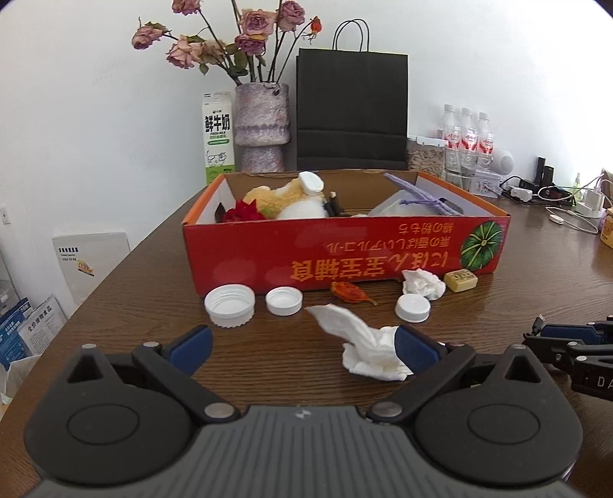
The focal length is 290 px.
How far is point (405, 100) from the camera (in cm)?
54.8
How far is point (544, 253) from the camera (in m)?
0.331
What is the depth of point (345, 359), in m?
0.172
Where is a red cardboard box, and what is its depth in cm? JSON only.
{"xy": [268, 249], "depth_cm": 23.0}
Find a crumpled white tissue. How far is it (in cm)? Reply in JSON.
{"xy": [368, 349], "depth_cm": 16.4}
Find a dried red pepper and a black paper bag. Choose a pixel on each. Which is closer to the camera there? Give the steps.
Dried red pepper: at (351, 293), depth ≈ 23.9 cm
Black paper bag: at (351, 111), depth ≈ 57.7 cm
Depths: 23.9 < 57.7
Closer to the camera: dried red pepper
